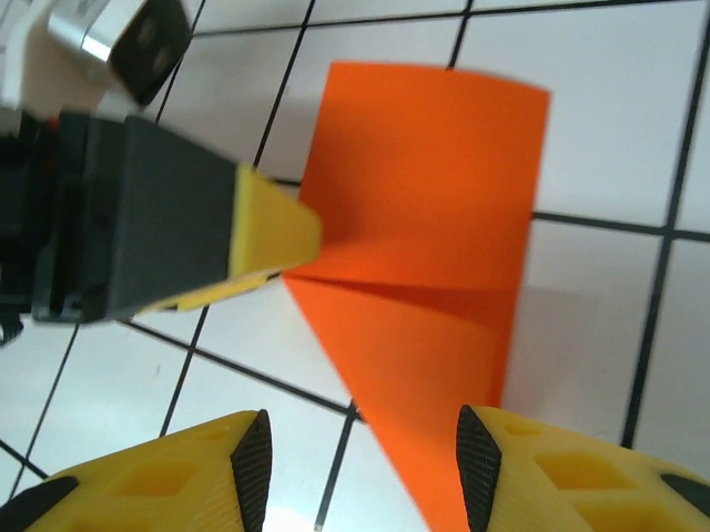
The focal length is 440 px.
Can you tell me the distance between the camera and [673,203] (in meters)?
0.159

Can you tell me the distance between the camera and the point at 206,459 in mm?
69

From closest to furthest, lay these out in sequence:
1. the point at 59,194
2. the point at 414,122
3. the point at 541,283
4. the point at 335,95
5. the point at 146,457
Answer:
the point at 146,457 < the point at 59,194 < the point at 541,283 < the point at 414,122 < the point at 335,95

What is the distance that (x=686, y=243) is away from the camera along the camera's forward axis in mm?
154

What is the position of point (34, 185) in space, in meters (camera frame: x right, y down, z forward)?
(-0.088, -0.023, 0.119)

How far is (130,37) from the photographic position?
0.496 ft

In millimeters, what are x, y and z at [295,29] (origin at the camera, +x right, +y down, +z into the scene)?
(-36, -147, 265)

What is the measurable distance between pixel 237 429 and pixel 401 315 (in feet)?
0.354

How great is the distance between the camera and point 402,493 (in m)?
0.172

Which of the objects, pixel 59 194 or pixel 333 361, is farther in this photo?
pixel 333 361

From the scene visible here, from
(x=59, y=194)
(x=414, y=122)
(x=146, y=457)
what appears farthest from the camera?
(x=414, y=122)

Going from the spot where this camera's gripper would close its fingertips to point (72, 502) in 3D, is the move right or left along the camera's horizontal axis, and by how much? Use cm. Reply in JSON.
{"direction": "left", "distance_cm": 4.1}

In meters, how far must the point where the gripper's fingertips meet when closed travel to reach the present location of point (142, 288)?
0.074

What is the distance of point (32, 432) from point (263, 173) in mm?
217

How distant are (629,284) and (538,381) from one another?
0.048 m

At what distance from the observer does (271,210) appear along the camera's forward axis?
13.8cm

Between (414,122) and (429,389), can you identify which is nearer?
(429,389)

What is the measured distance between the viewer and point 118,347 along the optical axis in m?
0.258

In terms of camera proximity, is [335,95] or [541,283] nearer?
[541,283]

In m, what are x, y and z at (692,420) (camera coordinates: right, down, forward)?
(0.110, 0.049, 0.141)

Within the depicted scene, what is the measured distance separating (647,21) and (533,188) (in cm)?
8.4

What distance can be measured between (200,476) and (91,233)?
3.74 inches

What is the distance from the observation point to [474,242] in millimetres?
182

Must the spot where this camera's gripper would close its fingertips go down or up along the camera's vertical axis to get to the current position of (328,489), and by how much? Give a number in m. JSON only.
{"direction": "down", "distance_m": 0.058}

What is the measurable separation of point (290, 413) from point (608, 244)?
0.151 metres

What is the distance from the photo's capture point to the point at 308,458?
192 mm

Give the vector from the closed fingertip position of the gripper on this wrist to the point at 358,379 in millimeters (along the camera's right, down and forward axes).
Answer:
(0, 11, 88)
